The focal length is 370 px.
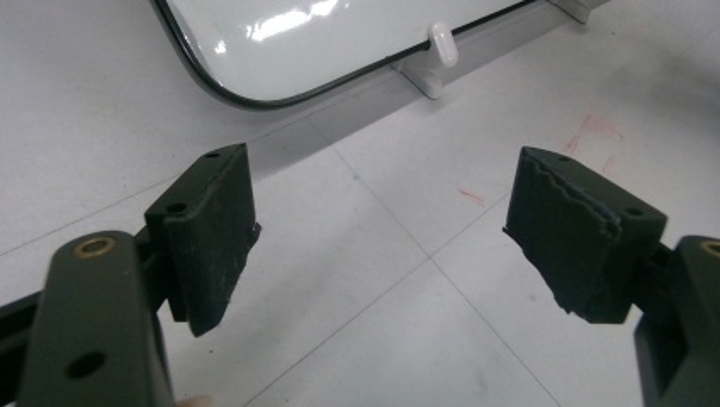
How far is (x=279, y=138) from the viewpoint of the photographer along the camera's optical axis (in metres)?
0.177

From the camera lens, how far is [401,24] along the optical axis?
0.576 ft

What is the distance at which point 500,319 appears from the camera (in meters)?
0.151

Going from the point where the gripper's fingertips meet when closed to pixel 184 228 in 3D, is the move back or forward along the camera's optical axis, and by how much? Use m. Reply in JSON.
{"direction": "back", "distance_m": 0.036}

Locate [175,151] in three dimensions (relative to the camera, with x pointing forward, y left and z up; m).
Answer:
(0.163, 0.082, 0.023)

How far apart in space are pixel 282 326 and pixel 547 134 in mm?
181

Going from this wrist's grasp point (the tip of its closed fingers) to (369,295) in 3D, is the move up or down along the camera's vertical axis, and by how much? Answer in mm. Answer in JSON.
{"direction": "down", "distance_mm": 41}

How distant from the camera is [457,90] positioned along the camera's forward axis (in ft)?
0.720

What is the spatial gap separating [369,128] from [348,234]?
0.206 ft

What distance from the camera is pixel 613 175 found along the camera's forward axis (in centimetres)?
20.8

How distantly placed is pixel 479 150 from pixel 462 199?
1.41 inches

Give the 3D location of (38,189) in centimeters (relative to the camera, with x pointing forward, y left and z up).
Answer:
(14.3, 12.6, 0.6)

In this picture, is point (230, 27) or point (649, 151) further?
point (649, 151)

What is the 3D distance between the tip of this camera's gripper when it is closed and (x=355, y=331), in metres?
0.061

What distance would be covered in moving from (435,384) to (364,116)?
0.130m

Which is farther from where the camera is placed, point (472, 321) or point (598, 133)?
point (598, 133)

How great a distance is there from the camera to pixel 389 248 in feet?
0.519

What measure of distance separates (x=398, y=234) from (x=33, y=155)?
15.5cm

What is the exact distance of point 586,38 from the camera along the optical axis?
277 millimetres

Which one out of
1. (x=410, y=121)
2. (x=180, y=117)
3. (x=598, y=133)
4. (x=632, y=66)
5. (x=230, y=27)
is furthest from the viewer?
(x=632, y=66)

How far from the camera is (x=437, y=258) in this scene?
0.160m

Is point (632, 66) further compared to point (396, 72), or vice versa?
point (632, 66)

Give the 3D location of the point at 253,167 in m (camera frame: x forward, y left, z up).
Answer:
(0.167, 0.048, 0.017)

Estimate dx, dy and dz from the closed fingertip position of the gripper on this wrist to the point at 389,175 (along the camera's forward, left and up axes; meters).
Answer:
(0.070, -0.009, 0.009)

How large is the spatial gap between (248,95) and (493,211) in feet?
0.402

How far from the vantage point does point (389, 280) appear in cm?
15.1

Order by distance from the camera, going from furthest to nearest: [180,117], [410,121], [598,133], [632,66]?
[632,66] → [598,133] → [410,121] → [180,117]
